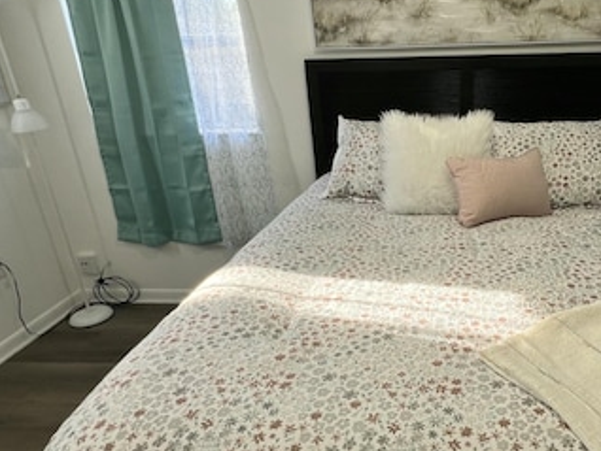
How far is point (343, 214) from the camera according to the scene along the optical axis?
77.9 inches

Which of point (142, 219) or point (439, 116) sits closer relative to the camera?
point (439, 116)

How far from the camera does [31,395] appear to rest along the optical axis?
2.46 metres

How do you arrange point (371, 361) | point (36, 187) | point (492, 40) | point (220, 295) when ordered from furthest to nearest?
point (36, 187) > point (492, 40) > point (220, 295) > point (371, 361)

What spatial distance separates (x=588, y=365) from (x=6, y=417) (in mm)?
2345

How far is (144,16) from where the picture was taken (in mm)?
2633

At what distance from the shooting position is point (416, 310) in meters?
1.17

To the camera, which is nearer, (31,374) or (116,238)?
(31,374)

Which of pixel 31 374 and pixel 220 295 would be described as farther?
pixel 31 374

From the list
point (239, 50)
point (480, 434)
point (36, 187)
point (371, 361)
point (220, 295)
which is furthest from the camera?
point (36, 187)

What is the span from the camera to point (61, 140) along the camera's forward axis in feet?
9.99

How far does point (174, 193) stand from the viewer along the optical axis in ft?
9.56

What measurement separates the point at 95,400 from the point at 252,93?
189cm

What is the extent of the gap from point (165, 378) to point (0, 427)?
1.58 m

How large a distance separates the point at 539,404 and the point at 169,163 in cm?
243

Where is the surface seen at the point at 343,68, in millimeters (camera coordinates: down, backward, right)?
(-776, -2412, 245)

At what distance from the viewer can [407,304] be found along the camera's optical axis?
121cm

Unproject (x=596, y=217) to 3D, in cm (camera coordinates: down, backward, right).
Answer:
(-3, -161, 114)

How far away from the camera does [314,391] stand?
946 mm

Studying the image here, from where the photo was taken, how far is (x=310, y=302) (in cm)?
130

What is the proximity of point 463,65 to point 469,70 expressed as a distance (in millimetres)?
39

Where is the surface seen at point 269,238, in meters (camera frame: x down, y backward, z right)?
(0.05, -1.80, -0.08)

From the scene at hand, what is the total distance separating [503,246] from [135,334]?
6.91ft
